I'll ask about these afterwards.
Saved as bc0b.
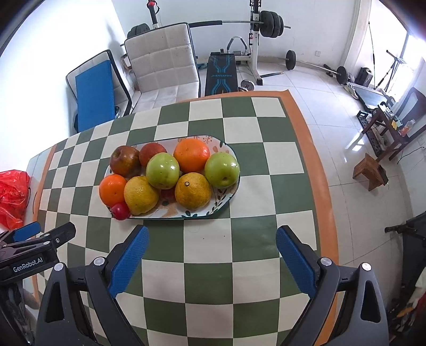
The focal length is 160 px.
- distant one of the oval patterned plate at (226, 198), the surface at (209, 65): The surface at (209, 65).
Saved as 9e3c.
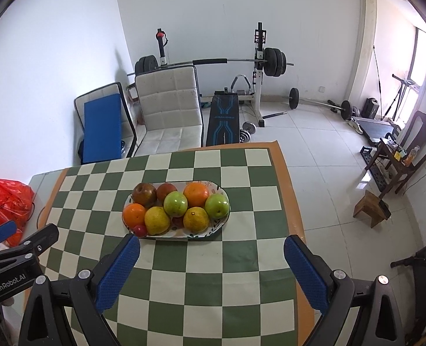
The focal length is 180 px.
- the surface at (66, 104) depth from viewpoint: 0.859m.
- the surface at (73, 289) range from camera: 0.047m.
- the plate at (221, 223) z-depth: 0.388m.
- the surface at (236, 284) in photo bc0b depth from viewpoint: 0.223m.
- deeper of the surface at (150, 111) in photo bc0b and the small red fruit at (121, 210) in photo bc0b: The surface at (150, 111) in photo bc0b.
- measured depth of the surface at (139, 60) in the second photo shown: 1.419m.
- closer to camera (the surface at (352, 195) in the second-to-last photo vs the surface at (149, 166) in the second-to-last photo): The surface at (149, 166) in the second-to-last photo.
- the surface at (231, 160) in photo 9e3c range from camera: 0.542m.
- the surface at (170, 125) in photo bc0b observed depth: 0.361m.
